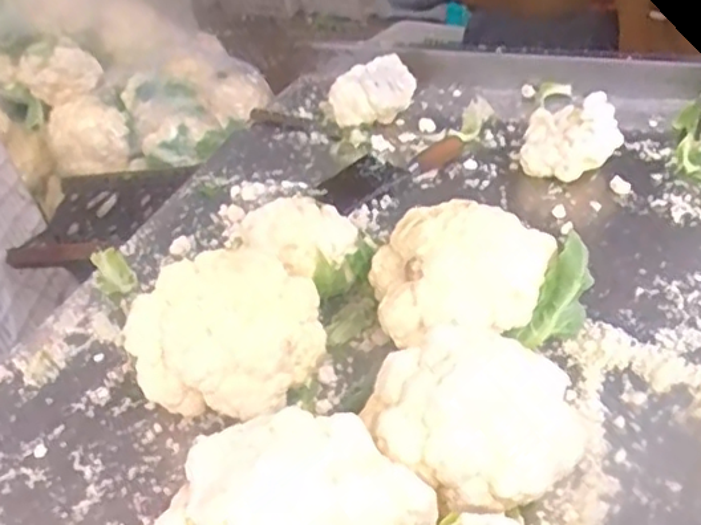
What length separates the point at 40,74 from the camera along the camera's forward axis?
133.8cm

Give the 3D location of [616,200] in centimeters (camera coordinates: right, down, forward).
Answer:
(34.0, -7.9, 95.1)

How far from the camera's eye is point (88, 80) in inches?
53.11

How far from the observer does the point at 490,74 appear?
118.8 cm

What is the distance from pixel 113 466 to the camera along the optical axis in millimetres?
681

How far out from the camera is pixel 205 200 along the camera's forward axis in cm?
100.4

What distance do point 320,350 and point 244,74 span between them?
3.020ft

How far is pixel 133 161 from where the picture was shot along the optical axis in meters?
1.346

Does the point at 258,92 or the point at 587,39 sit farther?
the point at 258,92

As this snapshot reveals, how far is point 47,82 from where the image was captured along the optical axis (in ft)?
4.404

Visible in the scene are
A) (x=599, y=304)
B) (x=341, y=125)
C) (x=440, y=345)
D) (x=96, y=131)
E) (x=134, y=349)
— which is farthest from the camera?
(x=96, y=131)

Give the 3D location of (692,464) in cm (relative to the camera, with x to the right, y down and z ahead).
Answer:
(28.7, 17.0, 62.6)

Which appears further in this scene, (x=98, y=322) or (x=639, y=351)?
(x=98, y=322)

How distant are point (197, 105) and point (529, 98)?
23.83 inches

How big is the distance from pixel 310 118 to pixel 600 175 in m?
0.439

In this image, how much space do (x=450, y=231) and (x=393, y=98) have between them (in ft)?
1.617

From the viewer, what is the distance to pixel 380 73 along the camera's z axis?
1.145m

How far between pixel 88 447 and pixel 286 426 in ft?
0.917

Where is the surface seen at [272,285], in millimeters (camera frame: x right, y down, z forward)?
(-72, 22, 693)

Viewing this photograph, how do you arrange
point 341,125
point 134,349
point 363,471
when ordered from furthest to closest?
point 341,125 > point 134,349 > point 363,471

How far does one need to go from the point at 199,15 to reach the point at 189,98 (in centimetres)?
131.0

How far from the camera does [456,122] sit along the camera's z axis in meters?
1.156

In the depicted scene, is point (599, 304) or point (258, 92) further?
point (258, 92)
